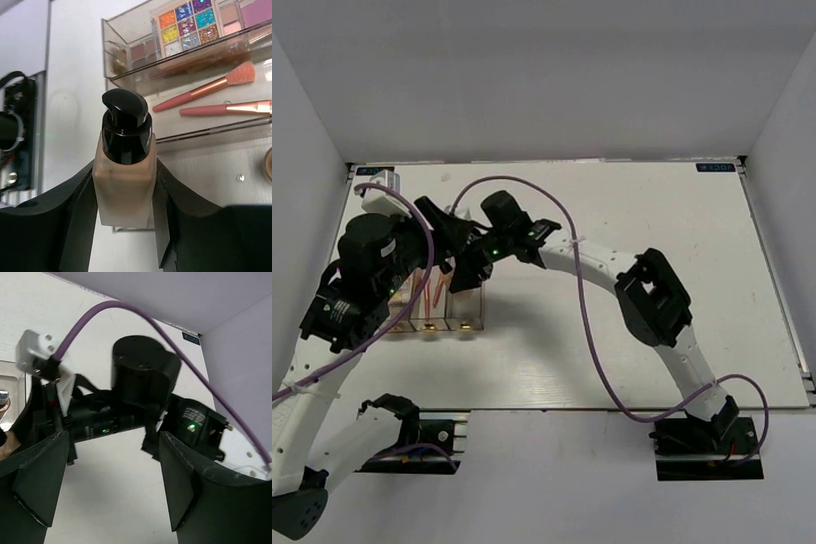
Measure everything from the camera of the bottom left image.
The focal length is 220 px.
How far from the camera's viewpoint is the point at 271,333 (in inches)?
31.42

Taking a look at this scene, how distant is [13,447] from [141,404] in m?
0.168

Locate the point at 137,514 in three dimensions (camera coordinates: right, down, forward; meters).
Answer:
(0.003, 0.251, 0.522)

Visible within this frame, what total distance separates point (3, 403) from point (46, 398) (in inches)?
6.23

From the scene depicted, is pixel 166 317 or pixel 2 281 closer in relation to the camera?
pixel 2 281

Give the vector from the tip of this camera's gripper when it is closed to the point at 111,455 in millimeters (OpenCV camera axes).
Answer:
(-43, 94, 374)

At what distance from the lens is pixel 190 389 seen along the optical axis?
0.807 metres

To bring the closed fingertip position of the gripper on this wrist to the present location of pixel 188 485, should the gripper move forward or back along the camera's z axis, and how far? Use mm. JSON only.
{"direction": "back", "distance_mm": 66}

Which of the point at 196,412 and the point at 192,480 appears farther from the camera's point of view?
the point at 196,412

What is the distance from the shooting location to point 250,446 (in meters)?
0.270

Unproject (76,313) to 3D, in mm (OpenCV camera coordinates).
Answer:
(-157, -251, 579)

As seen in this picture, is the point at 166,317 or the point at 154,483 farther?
the point at 166,317

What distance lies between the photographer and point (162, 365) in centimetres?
21.5

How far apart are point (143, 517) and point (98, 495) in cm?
13.4

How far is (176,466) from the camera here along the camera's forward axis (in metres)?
0.102

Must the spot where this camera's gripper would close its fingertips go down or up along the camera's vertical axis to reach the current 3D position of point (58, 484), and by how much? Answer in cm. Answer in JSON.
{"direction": "down", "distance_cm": 2.5}

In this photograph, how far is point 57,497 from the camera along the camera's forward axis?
0.402 ft

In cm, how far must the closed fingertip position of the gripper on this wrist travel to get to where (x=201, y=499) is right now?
8.6

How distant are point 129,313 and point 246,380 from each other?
0.495 metres

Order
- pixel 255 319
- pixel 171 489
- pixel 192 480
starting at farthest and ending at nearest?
1. pixel 255 319
2. pixel 171 489
3. pixel 192 480

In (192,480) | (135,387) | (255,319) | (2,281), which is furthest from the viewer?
(255,319)

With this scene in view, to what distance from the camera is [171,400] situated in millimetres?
289

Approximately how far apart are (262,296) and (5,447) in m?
0.934

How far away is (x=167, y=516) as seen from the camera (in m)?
0.576

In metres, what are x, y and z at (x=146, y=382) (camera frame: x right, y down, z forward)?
(0.010, -0.025, 0.225)

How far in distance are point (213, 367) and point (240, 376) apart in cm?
12.2

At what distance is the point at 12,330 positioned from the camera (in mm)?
456
